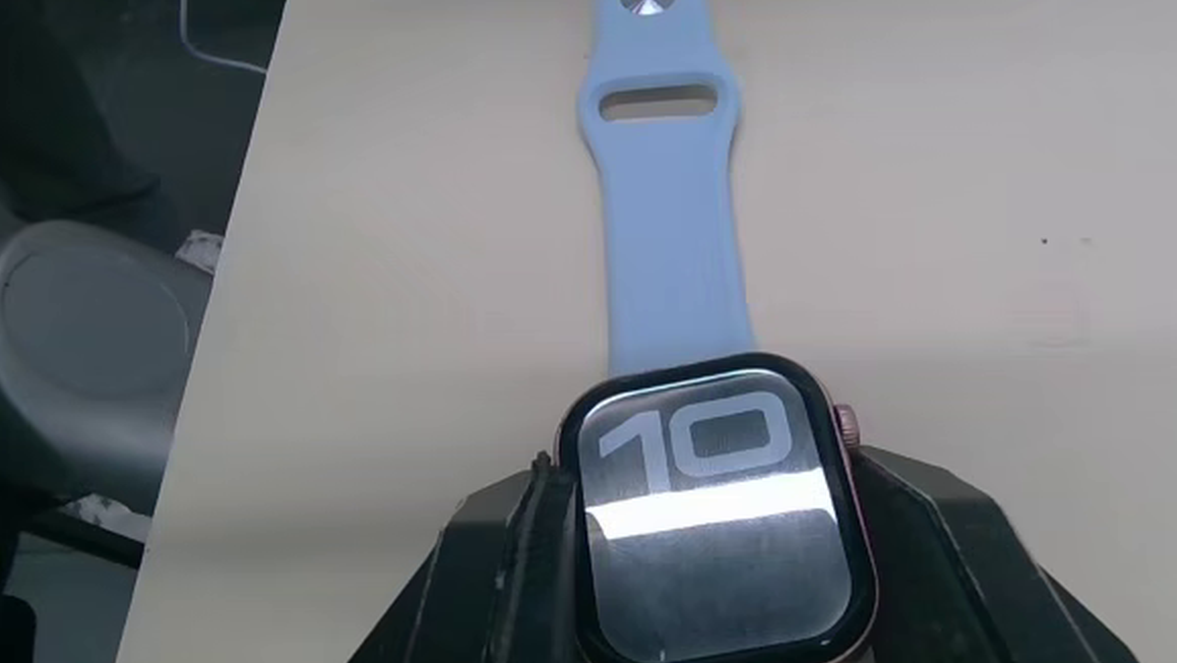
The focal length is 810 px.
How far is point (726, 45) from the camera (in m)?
0.140
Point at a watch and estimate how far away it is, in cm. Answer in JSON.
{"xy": [726, 582], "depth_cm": 8.8}
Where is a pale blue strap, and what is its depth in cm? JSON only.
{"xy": [677, 297], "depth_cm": 11.6}
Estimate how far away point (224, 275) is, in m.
0.121
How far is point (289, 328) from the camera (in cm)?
11.6
